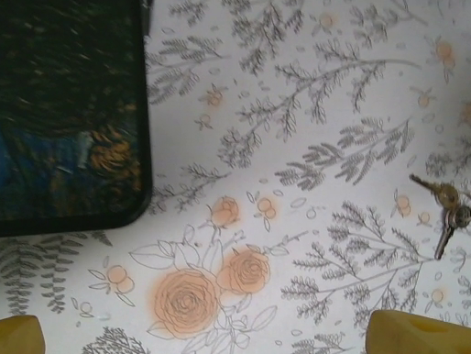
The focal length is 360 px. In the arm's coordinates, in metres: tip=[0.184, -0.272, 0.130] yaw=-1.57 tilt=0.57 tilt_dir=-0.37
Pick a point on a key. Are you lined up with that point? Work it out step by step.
Key: at (446, 194)
Where the gripper would land: (159, 271)
Gap right in the picture ≈ 0.202 m
Gap up in the picture ≈ 0.044 m
Picture right, in the arm's axes = (cos(yaw), sin(yaw)) = (cos(-1.57), sin(-1.57)) = (0.001, -1.000)
Picture up, in the arm's axes = (-sin(yaw), cos(yaw)) = (1.000, 0.001)
Move = gap right · picture right + gap up · picture up = 0.202 · (0.001, -1.000) + 0.044 · (1.000, 0.001) = (0.044, -0.202) m
Goal = tip + move = (0.184, -0.272) + (0.044, -0.202) = (0.228, -0.474) m
Distance to move = √(0.044² + (-0.202)²) = 0.207 m
Lined up (within 0.02 m)? 0.207 ≥ 0.02, so no
